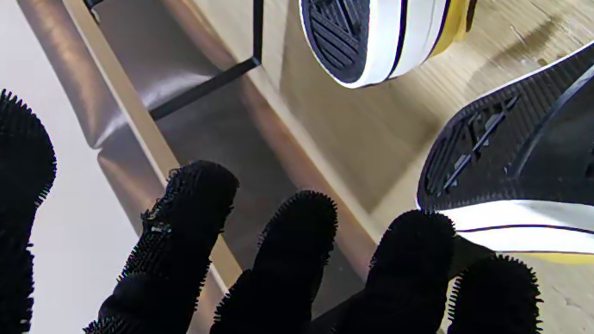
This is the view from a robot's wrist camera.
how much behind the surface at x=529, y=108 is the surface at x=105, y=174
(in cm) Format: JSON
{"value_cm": 33.5}
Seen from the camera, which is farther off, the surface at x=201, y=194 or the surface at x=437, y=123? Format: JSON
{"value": "surface at x=437, y=123"}
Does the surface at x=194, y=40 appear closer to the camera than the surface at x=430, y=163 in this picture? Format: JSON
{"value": false}
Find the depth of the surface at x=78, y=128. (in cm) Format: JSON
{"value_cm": 53.4}
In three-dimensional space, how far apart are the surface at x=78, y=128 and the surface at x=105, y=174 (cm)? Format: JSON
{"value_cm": 7.3}
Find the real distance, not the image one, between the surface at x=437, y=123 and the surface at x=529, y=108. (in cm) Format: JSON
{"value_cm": 13.2}
